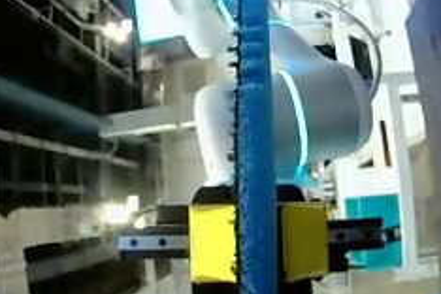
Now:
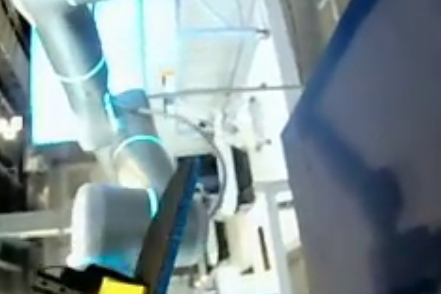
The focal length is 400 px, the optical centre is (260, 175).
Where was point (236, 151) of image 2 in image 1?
[355, 42]
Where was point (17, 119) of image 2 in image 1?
[127, 22]
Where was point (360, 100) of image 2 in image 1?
out of view
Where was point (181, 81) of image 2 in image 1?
out of view
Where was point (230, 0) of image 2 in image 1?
out of view
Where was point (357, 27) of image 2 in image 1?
out of view
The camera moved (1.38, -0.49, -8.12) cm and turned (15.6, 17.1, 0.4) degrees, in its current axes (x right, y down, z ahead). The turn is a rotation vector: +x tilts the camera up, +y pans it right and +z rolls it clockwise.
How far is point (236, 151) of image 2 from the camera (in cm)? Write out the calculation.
In image 1: (355, 42)
Lens distortion: too large to triangulate
Depth by eye ≈ 445.8 cm
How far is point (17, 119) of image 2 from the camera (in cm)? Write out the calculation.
In image 1: (127, 22)
Lens distortion: too large to triangulate
Depth by eye ≈ 625.3 cm
